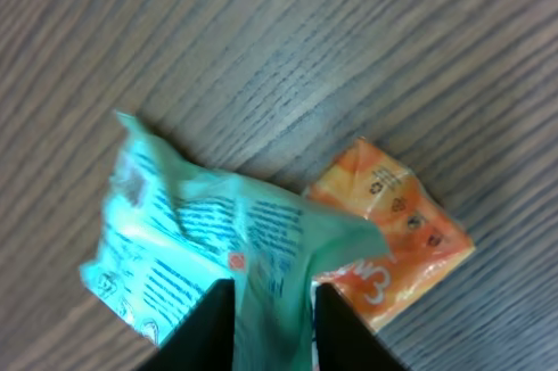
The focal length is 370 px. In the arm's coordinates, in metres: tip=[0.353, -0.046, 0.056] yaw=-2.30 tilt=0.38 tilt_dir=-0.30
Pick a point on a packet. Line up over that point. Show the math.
Packet: pixel (369, 187)
Where the gripper would land: (302, 232)
Offset right in the picture ≈ 0.027 m
Offset up in the picture ≈ 0.023 m
Picture right, in the arm's axes = (cos(yaw), sin(yaw)) = (cos(-2.30), sin(-2.30)) = (-0.666, -0.746)
Picture up, in the arm's axes = (-sin(yaw), cos(yaw)) = (0.746, -0.666)
Move = offset right × picture right + offset up × picture up = 0.027 × (-0.666, -0.746) + 0.023 × (0.746, -0.666) = (-0.001, -0.035) m
New position = tip + move = (0.353, -0.046) + (-0.001, -0.035) = (0.352, -0.081) m
Distance to move = √((-0.001)² + (-0.035)²) = 0.035 m
Lined up already (within 0.02 m)? 0.035 ≥ 0.02, so no
